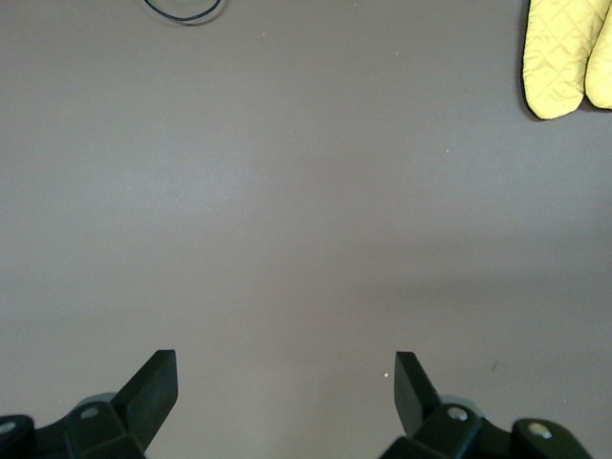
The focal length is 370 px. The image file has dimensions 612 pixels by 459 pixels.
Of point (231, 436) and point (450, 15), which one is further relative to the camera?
point (231, 436)

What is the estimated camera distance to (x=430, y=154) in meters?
0.613

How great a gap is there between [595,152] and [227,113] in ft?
2.018

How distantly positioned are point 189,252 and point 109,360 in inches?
9.36

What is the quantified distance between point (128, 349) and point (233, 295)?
20.9cm

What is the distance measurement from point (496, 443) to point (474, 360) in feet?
2.008

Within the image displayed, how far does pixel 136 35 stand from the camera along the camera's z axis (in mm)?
601

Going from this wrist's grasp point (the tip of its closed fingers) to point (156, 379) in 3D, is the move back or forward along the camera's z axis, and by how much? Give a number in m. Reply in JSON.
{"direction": "back", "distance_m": 0.033}

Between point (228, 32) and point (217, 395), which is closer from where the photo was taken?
point (228, 32)

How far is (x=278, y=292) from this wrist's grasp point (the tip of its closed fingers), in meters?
0.469

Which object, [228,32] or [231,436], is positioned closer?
[228,32]

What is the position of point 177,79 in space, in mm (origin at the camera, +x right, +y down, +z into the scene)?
(-216, -253, 606)

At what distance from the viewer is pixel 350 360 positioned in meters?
0.639

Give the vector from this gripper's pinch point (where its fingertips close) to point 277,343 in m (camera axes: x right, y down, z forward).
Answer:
(-0.043, 0.127, 0.472)

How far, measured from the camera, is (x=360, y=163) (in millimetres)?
615

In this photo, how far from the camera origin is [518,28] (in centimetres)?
59.8

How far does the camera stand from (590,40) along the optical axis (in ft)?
1.932

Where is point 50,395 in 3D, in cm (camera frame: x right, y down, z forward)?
(-45.4, 28.4, 64.5)

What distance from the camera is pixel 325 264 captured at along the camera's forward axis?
626 mm

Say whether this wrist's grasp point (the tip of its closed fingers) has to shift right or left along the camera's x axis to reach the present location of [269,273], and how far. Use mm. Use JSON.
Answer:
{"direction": "left", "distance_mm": 57}

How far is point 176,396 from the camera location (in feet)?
0.495

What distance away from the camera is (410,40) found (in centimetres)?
60.0

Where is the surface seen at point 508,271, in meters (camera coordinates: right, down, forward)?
(0.339, 0.064, 0.627)

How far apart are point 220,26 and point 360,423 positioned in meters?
0.712

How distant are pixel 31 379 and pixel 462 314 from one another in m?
0.758
